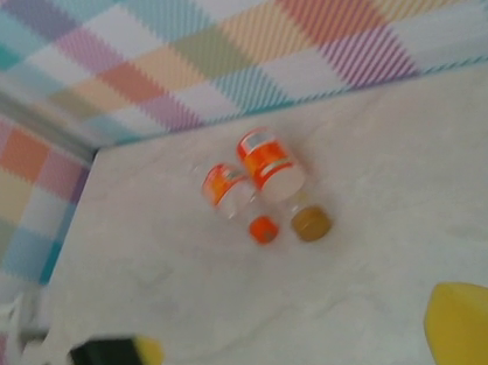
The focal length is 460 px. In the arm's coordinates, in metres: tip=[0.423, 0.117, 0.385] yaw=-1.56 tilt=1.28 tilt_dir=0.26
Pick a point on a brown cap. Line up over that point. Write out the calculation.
Brown cap: at (312, 224)
Spot straight below the gripper: below the image
Offset right in the image ≈ -0.114 m
Offset up in the image ≈ 0.218 m
Image right, in the arm's axes = (cos(yaw), sin(yaw)) = (cos(-1.56), sin(-1.56)) = (0.011, -1.000)
Image up, in the arm's axes = (-sin(yaw), cos(yaw)) = (1.000, 0.011)
Move = offset right × image right + offset up × image up = -0.114 × (0.011, -1.000) + 0.218 × (1.000, 0.011) = (0.217, 0.116) m
New position = tip + move = (0.423, 0.117) + (0.217, 0.116) = (0.640, 0.233) m
Distance to move = √(0.217² + 0.116²) = 0.246 m
Lined up to begin with (within 0.02 m)? 0.246 ≥ 0.02, so no
